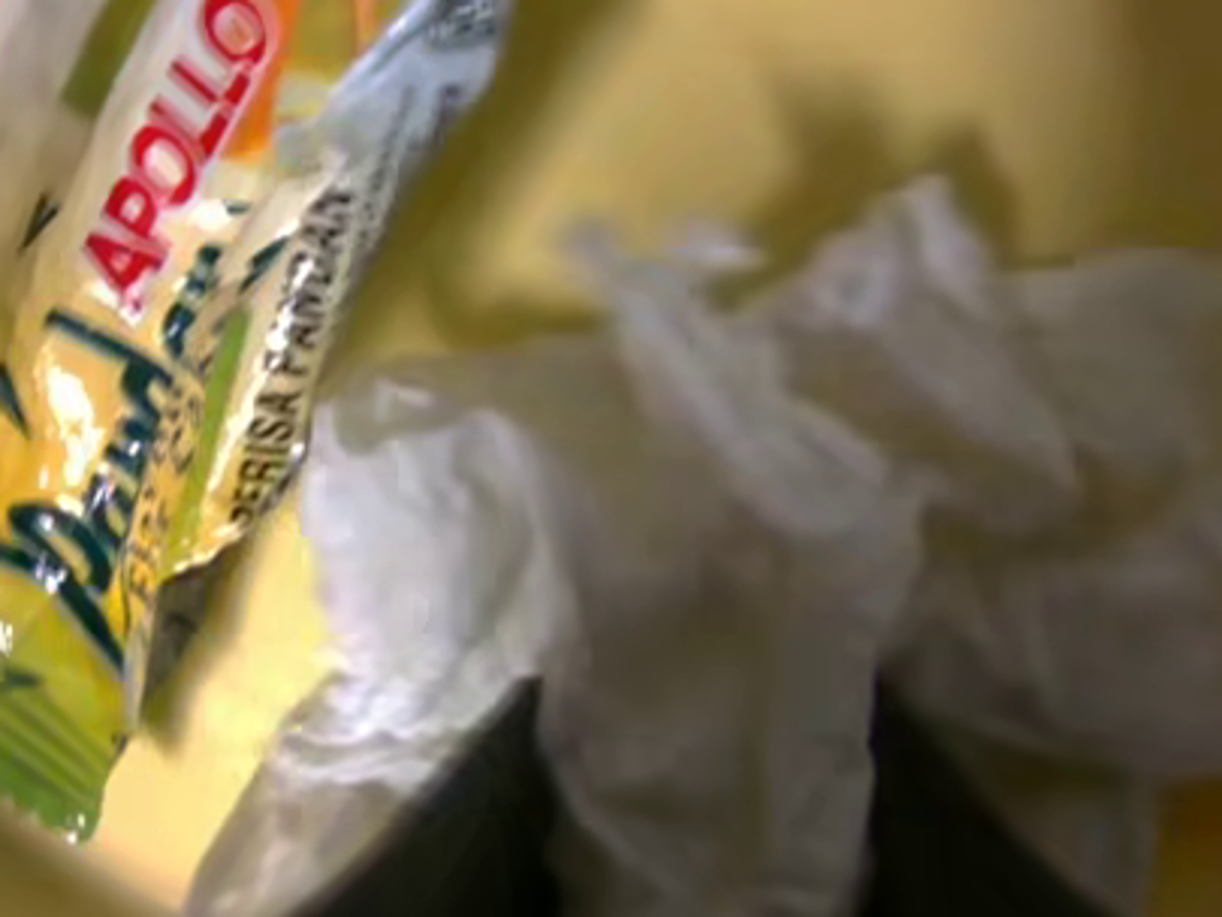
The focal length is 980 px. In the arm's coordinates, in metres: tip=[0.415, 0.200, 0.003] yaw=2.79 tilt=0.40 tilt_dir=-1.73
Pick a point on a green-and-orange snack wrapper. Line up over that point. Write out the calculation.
Green-and-orange snack wrapper: pixel (40, 438)
Where the gripper would land: (676, 759)
Offset right in the image ≈ -0.064 m
Offset up in the image ≈ 0.031 m
Image right, in the arm's axes = (cos(yaw), sin(yaw)) = (cos(2.79), sin(2.79)) = (-0.939, 0.344)
Image up, in the arm's axes = (-sin(yaw), cos(yaw)) = (-0.344, -0.939)
Move = offset right × image right + offset up × image up = -0.064 × (-0.939, 0.344) + 0.031 × (-0.344, -0.939) = (0.049, -0.051) m
Target = tip + move = (0.415, 0.200) + (0.049, -0.051) = (0.464, 0.149) m
Distance to move = √(0.049² + (-0.051)²) = 0.071 m
Lined up already (within 0.02 m)? 0.071 ≥ 0.02, so no
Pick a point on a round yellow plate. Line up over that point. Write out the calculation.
Round yellow plate: pixel (1160, 43)
Where the gripper would land: (676, 759)
Offset right in the image ≈ 0.042 m
Offset up in the image ≈ 0.065 m
Image right, in the arm's axes = (cos(yaw), sin(yaw)) = (cos(2.79), sin(2.79)) = (-0.939, 0.344)
Image up, in the arm's axes = (-sin(yaw), cos(yaw)) = (-0.344, -0.939)
Move = offset right × image right + offset up × image up = 0.042 × (-0.939, 0.344) + 0.065 × (-0.344, -0.939) = (-0.062, -0.047) m
Target = tip + move = (0.415, 0.200) + (-0.062, -0.047) = (0.353, 0.153) m
Distance to move = √((-0.062)² + (-0.047)²) = 0.078 m
Lined up already (within 0.02 m)? 0.078 ≥ 0.02, so no
